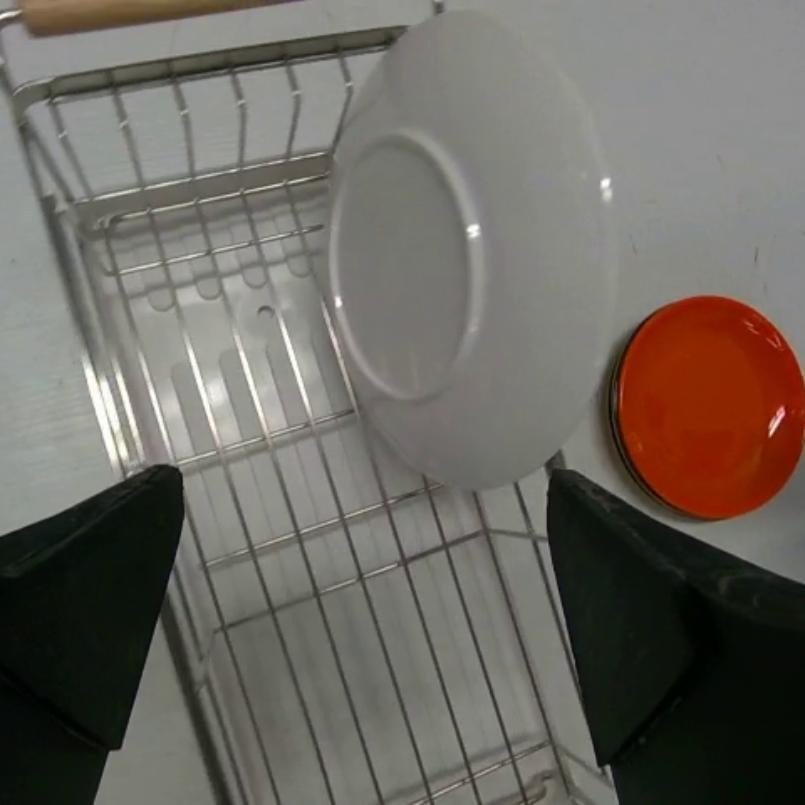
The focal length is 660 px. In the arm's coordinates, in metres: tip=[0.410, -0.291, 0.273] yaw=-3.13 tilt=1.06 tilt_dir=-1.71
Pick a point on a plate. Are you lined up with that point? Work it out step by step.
Plate: at (465, 250)
Going straight down, the gripper lands at: (272, 500)
Offset right in the picture ≈ 0.052 m
Offset up in the picture ≈ 0.086 m
Picture right, in the arm's axes = (cos(yaw), sin(yaw)) = (cos(-3.13), sin(-3.13)) = (-1.000, -0.012)
Picture up, in the arm's axes = (-sin(yaw), cos(yaw)) = (0.012, -1.000)
Move = offset right × picture right + offset up × picture up = 0.052 × (-1.000, -0.012) + 0.086 × (0.012, -1.000) = (-0.051, -0.087) m
Target = tip + move = (0.410, -0.291) + (-0.051, -0.087) = (0.359, -0.378) m
Distance to move = √((-0.051)² + (-0.087)²) = 0.101 m
Lined up (within 0.02 m)? 0.101 ≥ 0.02, so no
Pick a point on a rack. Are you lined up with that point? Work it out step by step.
Rack: at (197, 418)
Going straight down, the gripper lands at: (272, 500)
Offset right in the picture ≈ -0.044 m
Offset up in the picture ≈ 0.048 m
Picture right, in the arm's axes = (cos(yaw), sin(yaw)) = (cos(-3.13), sin(-3.13)) = (-1.000, -0.012)
Picture up, in the arm's axes = (-sin(yaw), cos(yaw)) = (0.012, -1.000)
Move = offset right × picture right + offset up × picture up = -0.044 × (-1.000, -0.012) + 0.048 × (0.012, -1.000) = (0.045, -0.047) m
Target = tip + move = (0.410, -0.291) + (0.045, -0.047) = (0.455, -0.338) m
Distance to move = √(0.045² + (-0.047)²) = 0.065 m
Lined up (within 0.02 m)? 0.065 ≥ 0.02, so no
